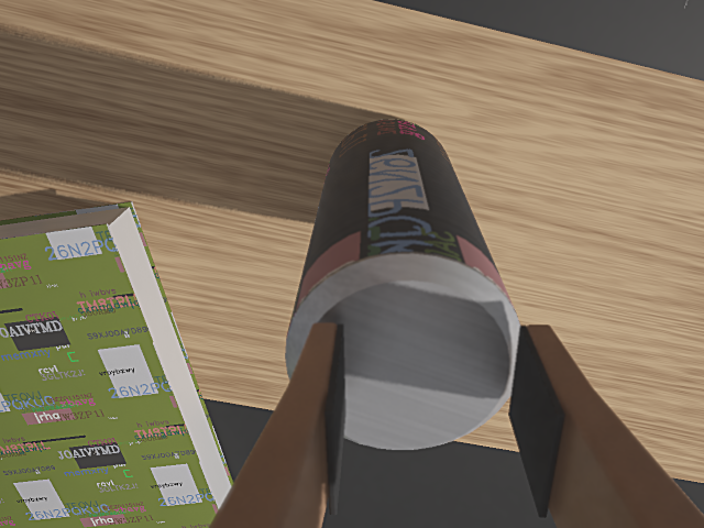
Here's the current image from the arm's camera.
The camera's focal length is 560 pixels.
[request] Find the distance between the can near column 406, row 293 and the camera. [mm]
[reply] about 112 mm
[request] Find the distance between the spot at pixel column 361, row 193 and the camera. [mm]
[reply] about 151 mm
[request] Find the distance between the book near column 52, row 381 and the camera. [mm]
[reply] about 262 mm
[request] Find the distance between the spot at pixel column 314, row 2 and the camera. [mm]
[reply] about 211 mm
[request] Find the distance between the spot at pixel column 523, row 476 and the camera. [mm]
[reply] about 317 mm
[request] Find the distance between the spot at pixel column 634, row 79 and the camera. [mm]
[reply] about 219 mm
